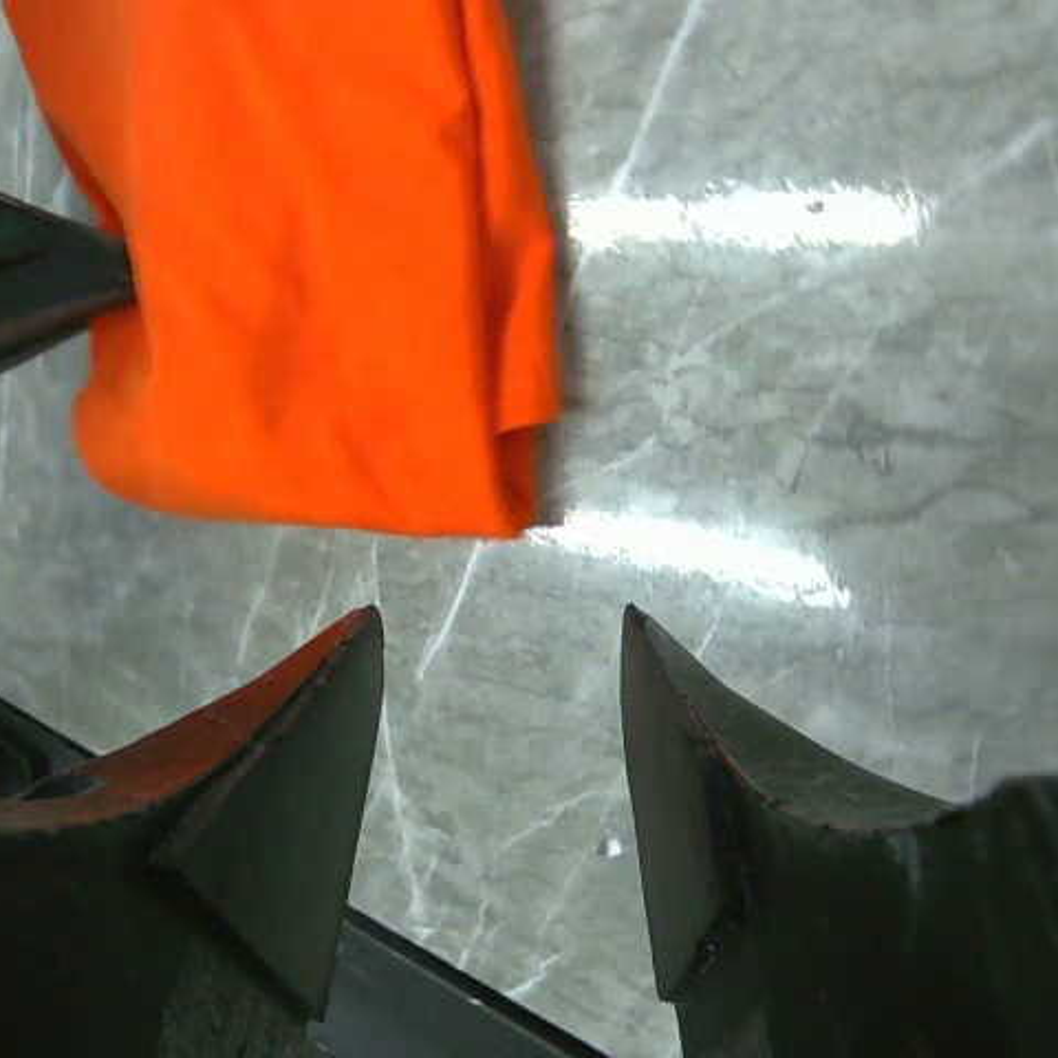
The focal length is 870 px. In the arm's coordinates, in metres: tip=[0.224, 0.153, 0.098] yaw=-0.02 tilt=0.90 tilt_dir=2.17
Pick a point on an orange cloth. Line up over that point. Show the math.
Orange cloth: pixel (314, 175)
Going straight down, the gripper lands at: (719, 545)
Gap right in the picture ~ -0.117 m
Gap up in the picture ~ 0.099 m
Picture right, in the arm's axes = (cos(yaw), sin(yaw)) = (cos(-0.02), sin(-0.02)) = (1.000, -0.020)
Picture up, in the arm's axes = (-sin(yaw), cos(yaw)) = (0.020, 1.000)
Move = gap right * picture right + gap up * picture up = -0.117 * (1.000, -0.020) + 0.099 * (0.020, 1.000) = (-0.115, 0.101) m
Target = tip + move = (0.224, 0.153) + (-0.115, 0.101) = (0.109, 0.254) m
Distance to move = sqrt((-0.115)**2 + 0.101**2) = 0.153 m
Already lined up (within 0.02 m)? 0.153 >= 0.02, so no
